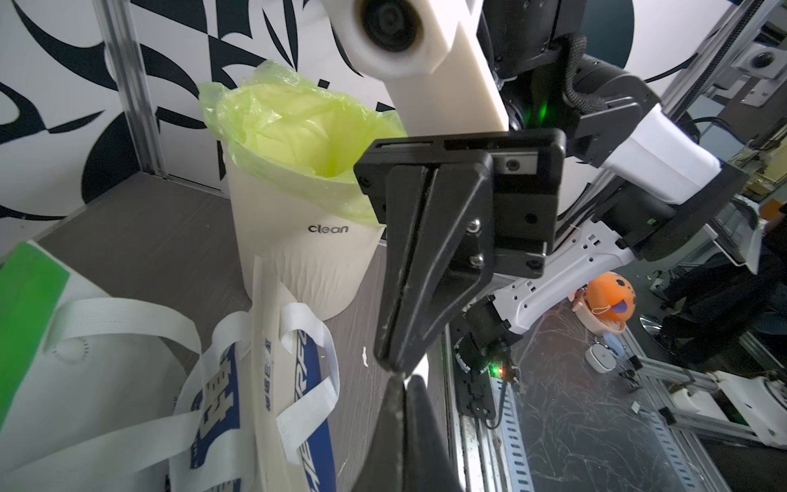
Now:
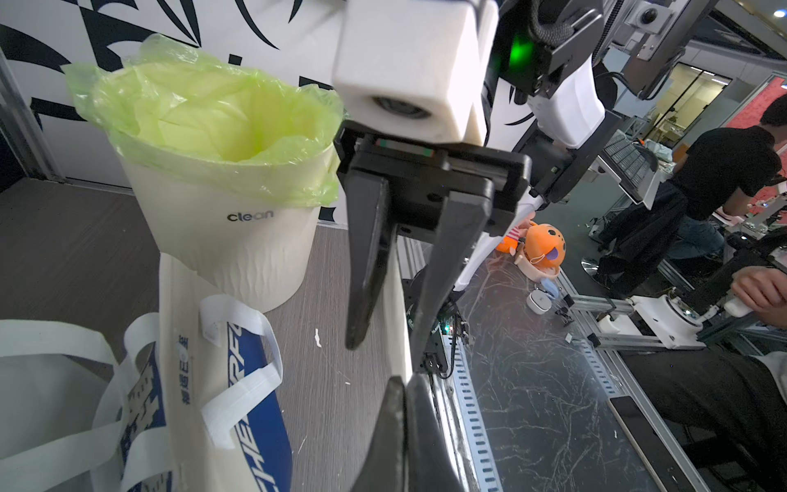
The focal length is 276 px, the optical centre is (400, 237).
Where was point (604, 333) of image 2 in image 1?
[680, 410]
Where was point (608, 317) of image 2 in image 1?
[684, 391]
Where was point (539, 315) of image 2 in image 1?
[600, 374]
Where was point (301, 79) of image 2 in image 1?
[379, 104]
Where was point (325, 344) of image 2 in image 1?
[371, 364]
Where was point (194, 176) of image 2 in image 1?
[289, 187]
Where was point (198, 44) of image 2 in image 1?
[295, 69]
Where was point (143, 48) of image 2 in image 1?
[257, 72]
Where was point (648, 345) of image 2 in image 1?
[738, 436]
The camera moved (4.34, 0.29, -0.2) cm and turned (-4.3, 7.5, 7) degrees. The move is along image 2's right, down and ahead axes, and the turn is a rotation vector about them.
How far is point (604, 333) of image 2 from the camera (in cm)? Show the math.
Same point in image 1: (680, 410)
Lens distortion: small, but non-square pixels can throw off triangulation
Depth ≈ 71.7 cm
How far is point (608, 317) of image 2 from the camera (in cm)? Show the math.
Same point in image 1: (684, 391)
Lens distortion: small, but non-square pixels can throw off triangulation
Depth ≈ 76.6 cm
